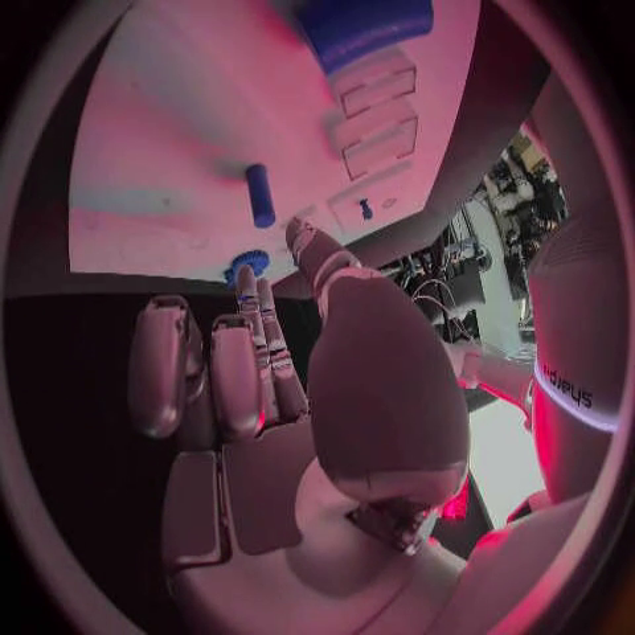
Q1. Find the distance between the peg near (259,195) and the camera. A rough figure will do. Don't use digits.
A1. eleven centimetres

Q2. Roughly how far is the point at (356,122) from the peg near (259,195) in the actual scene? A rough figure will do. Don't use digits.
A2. eight centimetres

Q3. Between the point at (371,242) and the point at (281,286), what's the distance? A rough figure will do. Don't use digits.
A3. twenty-six centimetres

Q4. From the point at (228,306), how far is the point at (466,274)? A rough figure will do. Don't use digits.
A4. one hundred sixty-nine centimetres

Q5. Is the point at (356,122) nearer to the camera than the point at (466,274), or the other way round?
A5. the point at (356,122)

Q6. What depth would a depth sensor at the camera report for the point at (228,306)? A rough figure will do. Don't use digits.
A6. forty-one centimetres

